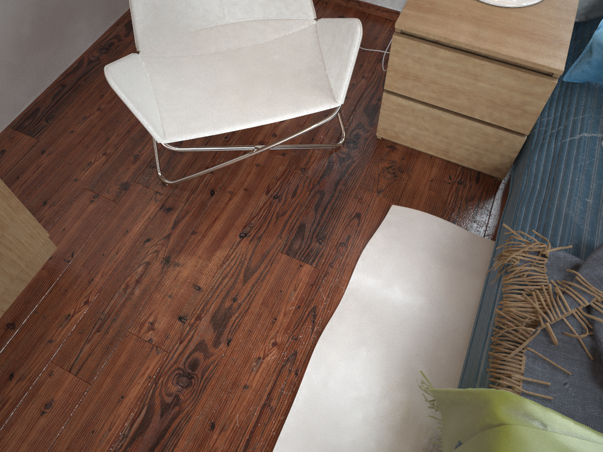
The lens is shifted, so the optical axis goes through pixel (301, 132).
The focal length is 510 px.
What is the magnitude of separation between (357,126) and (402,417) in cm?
91

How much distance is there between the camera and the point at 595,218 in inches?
48.6

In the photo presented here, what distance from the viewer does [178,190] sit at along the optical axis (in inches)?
64.9

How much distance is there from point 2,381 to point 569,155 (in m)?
1.59

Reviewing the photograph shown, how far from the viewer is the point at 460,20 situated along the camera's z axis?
1.36m

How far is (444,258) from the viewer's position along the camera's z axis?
1477 millimetres

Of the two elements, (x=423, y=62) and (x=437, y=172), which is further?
(x=437, y=172)

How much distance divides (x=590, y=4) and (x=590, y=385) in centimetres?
122

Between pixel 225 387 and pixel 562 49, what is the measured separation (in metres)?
1.20

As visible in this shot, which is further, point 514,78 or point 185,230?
point 185,230

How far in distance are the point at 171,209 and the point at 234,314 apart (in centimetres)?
40

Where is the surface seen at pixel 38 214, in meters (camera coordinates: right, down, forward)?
(-0.82, 0.25, 1.60)

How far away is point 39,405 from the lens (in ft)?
4.17

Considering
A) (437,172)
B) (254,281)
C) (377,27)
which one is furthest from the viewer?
(377,27)

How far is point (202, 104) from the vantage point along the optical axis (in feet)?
4.80

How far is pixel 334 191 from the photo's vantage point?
1.64 m

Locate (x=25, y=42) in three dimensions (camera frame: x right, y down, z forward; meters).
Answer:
(-0.95, -0.31, 1.77)

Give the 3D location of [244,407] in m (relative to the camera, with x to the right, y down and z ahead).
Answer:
(-0.14, 0.68, 1.26)

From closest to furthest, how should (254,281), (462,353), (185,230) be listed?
(462,353), (254,281), (185,230)

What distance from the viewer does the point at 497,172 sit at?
1603mm

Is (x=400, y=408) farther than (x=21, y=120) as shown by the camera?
No

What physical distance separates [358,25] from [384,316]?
791mm

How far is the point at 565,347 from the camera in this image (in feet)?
3.43
